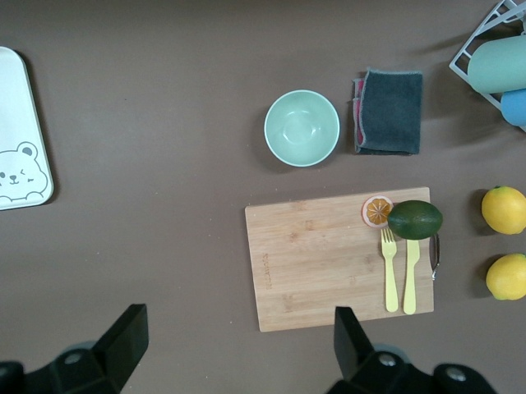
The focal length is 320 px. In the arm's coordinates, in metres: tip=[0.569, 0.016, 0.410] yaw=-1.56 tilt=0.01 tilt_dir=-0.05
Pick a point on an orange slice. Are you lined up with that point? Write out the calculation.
Orange slice: pixel (376, 207)
Where the gripper would land: (256, 209)
Gap right in the image ~ 0.211 m
Gap up in the image ~ 0.001 m
Image right, in the arm's axes = (cos(yaw), sin(yaw)) = (cos(-1.56), sin(-1.56)) = (0.011, -1.000)
Image up, in the arm's axes = (-sin(yaw), cos(yaw)) = (1.000, 0.011)
Move = gap right * image right + gap up * image up = 0.211 * (0.011, -1.000) + 0.001 * (1.000, 0.011) = (0.003, -0.211) m
Goal = tip + move = (0.569, 0.016) + (0.003, -0.211) = (0.572, -0.195) m
Distance to move = sqrt(0.003**2 + (-0.211)**2) = 0.211 m
Lined up (within 0.02 m)? 0.211 >= 0.02, so no
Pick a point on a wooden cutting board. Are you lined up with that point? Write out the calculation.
Wooden cutting board: pixel (316, 258)
Where the gripper would land: (256, 209)
Gap right in the image ~ 0.107 m
Gap up in the image ~ -0.091 m
Image right, in the arm's axes = (cos(yaw), sin(yaw)) = (cos(-1.56), sin(-1.56)) = (0.011, -1.000)
Image up, in the arm's axes = (-sin(yaw), cos(yaw)) = (1.000, 0.011)
Move = gap right * image right + gap up * image up = 0.107 * (0.011, -1.000) + (-0.091) * (1.000, 0.011) = (-0.090, -0.108) m
Goal = tip + move = (0.569, 0.016) + (-0.090, -0.108) = (0.479, -0.092) m
Distance to move = sqrt((-0.090)**2 + (-0.108)**2) = 0.141 m
Lined up (within 0.02 m)? 0.141 >= 0.02, so no
